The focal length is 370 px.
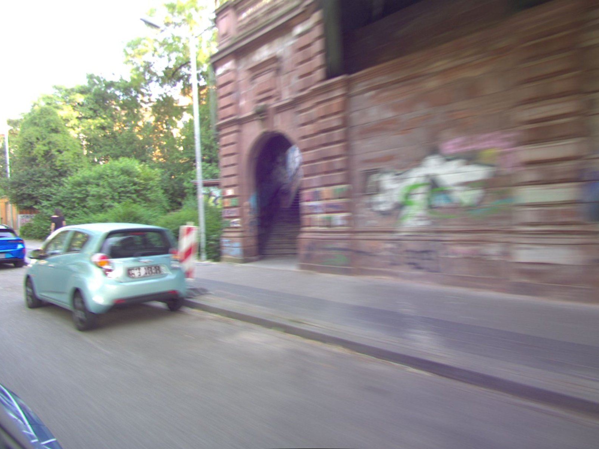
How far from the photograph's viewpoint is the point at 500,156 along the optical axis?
6.13 meters

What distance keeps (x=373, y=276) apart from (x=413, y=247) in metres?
1.15

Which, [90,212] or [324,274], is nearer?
[324,274]

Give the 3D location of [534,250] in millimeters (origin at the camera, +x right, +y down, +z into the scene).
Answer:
(3647, 400, 5654)

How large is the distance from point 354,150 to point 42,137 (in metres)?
22.8

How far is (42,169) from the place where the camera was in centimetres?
2204

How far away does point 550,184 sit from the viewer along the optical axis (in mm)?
5530

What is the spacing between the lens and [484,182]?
249 inches

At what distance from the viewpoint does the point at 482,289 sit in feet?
20.8

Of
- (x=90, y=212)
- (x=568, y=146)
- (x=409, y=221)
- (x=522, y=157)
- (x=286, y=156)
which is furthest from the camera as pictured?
(x=90, y=212)

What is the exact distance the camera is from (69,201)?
70.2ft

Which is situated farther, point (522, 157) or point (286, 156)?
point (286, 156)

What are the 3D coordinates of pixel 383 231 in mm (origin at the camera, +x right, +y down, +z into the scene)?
(1767, 145, 7747)

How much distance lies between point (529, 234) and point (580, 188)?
0.96m

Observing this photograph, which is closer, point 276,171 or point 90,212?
point 276,171

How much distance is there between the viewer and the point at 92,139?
32.5 meters

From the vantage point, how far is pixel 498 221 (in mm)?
6216

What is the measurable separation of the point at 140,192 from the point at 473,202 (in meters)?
19.2

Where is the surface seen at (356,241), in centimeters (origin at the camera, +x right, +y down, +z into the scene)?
(126, 37, 815)

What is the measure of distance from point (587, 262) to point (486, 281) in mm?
1493

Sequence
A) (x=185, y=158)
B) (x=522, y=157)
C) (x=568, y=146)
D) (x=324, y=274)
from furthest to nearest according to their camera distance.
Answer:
(x=185, y=158)
(x=324, y=274)
(x=522, y=157)
(x=568, y=146)

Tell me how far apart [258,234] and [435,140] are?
6.55m

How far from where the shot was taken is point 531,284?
5.71m
